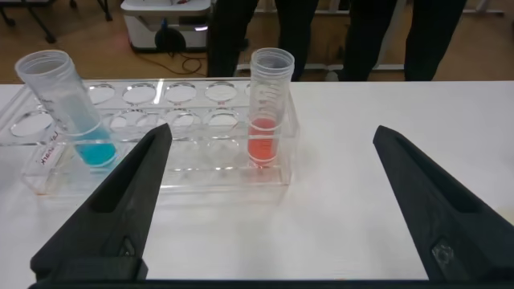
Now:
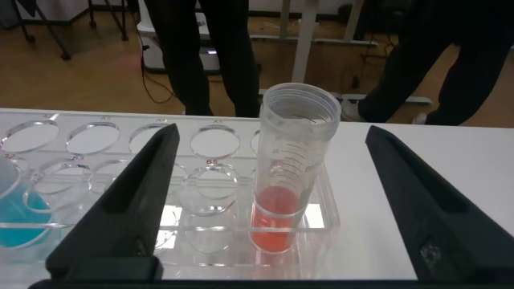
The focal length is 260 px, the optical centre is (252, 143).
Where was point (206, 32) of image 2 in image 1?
[191, 9]
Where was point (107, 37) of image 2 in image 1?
[89, 17]
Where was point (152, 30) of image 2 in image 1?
[137, 9]
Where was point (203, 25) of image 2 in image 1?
[187, 2]
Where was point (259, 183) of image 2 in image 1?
[252, 110]
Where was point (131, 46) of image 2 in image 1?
[115, 26]
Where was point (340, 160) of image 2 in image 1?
[311, 109]
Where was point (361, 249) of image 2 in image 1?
[323, 162]
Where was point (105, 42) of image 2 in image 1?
[89, 23]
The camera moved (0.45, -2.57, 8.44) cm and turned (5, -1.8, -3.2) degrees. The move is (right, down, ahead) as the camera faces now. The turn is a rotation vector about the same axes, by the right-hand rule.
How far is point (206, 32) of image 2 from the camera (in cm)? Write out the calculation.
Same point in image 1: (191, 9)
Lens distortion: small
Without the rotation = (191, 9) rotated by (-5, 1.8, 3.2) degrees = (208, 34)
Shift in x = 208 − 206 = 2 px, too small to triangulate
Depth by eye ≈ 163.1 cm
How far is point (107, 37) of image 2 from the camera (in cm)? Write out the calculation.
Same point in image 1: (89, 17)
Lens distortion: small
Without the rotation = (89, 17) rotated by (-5, 1.8, 3.2) degrees = (112, 38)
Shift in x = 112 − 107 = 5 px, too small to triangulate
Depth by eye ≈ 220.3 cm
